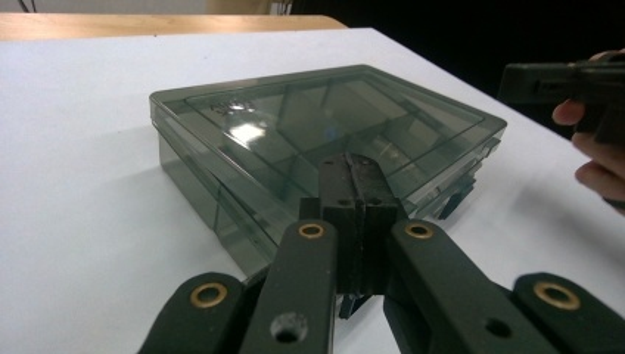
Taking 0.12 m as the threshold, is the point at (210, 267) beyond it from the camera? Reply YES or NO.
YES.
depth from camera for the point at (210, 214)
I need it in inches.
6.4 in.
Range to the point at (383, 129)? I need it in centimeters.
22.7 cm.
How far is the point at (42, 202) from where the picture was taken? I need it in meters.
0.153 m.
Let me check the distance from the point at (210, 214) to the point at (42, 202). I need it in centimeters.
8.0 cm.
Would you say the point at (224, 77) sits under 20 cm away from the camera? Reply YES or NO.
NO.
